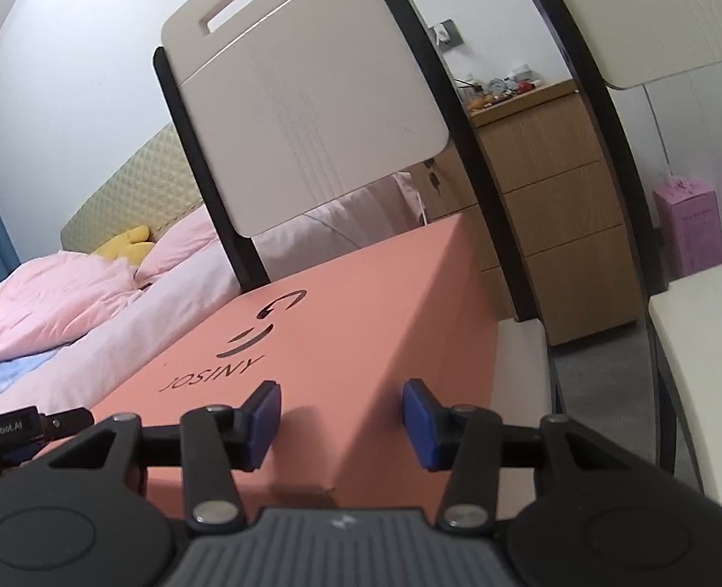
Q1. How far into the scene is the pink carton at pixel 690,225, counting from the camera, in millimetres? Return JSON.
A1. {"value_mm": 778}

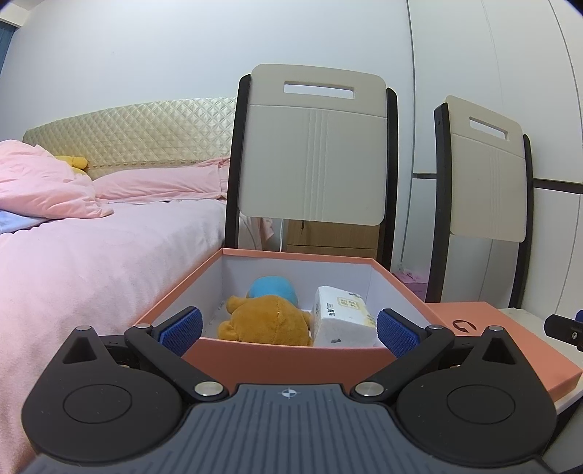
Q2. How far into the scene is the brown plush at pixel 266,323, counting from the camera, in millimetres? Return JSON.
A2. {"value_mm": 343}

